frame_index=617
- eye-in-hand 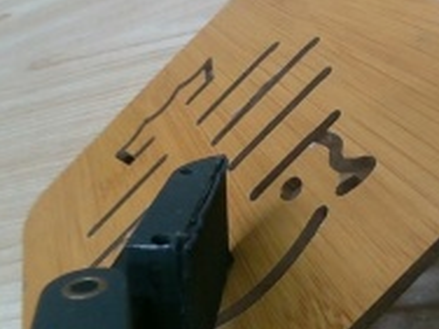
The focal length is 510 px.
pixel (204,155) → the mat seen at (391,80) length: 56 mm.
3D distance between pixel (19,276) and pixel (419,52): 162 mm.
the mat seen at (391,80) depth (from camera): 94 mm.
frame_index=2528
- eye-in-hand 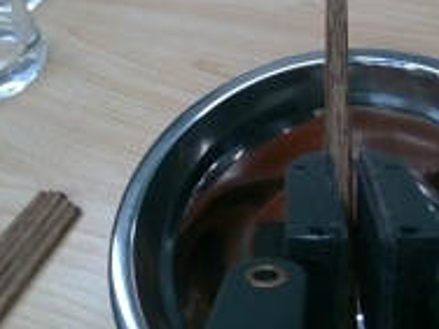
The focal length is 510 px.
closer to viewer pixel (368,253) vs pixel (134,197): Pixel (368,253).
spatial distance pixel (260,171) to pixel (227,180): 13 mm.
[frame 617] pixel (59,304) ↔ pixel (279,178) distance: 48 mm.
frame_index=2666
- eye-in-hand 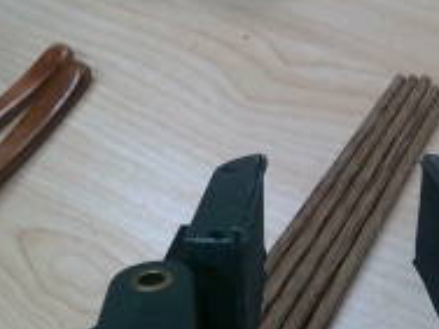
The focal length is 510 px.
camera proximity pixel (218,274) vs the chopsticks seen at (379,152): Pixel (218,274).
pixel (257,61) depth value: 227 mm.
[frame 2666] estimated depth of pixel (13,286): 192 mm.
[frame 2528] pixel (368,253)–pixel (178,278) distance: 90 mm.
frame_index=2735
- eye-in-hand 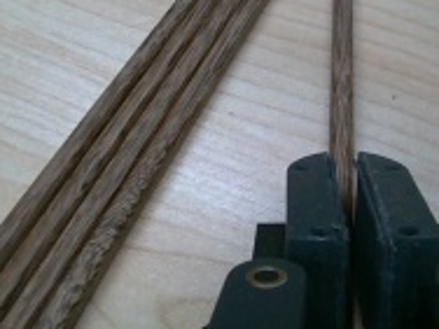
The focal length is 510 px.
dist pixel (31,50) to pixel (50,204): 49 mm.
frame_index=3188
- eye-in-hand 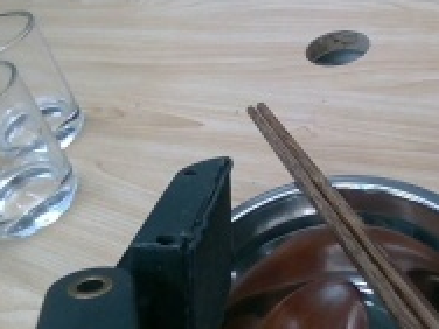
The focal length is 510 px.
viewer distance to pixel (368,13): 403 mm.
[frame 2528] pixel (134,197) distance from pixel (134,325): 41 mm.
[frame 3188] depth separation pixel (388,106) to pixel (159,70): 118 mm.
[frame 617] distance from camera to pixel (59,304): 68 mm.
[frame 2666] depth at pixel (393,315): 151 mm.
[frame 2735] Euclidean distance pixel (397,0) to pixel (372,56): 20 mm.
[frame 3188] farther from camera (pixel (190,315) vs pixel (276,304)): Pixel (276,304).
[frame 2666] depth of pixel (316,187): 179 mm.
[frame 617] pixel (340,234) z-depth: 83 mm.
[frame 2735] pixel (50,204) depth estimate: 121 mm.
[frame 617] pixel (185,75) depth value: 178 mm.
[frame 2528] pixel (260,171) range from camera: 189 mm.
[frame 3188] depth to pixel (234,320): 212 mm.
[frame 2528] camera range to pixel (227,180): 186 mm.
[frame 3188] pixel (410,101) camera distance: 309 mm.
